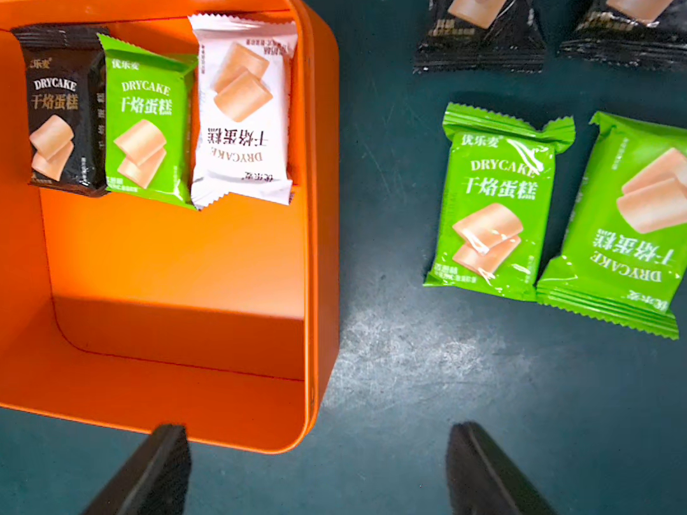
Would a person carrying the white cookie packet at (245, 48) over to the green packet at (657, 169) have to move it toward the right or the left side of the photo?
Right.
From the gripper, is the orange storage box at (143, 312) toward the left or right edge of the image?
Left.
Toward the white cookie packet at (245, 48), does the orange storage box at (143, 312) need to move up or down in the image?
Up.
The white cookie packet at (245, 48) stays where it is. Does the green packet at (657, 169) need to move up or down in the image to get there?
Up.
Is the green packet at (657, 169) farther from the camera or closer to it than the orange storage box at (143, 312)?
Closer.
